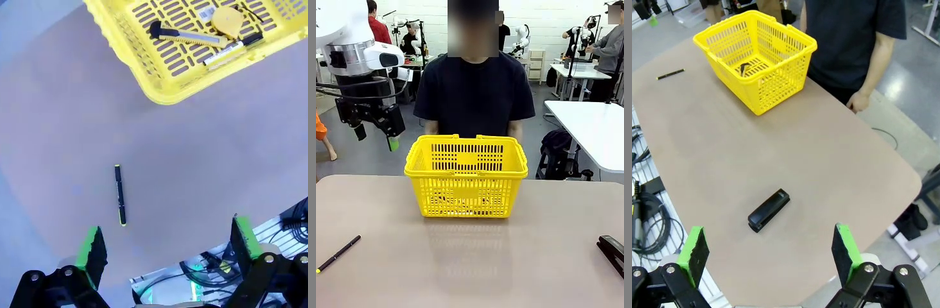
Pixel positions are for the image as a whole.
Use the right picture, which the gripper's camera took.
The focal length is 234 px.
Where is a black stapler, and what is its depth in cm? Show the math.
Position in the image: (767, 209)
Opposite edges: (750, 227), (785, 192)
Apparent size = √((785 − 750)² + (227 − 192)²) = 49 px
True size ≈ 11.8 cm
Distance = focal length × true size / apparent size = 234 × 11.8 / 49 = 56.4 cm
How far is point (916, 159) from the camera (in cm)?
154.7
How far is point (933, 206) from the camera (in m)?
1.24
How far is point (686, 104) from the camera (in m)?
0.79
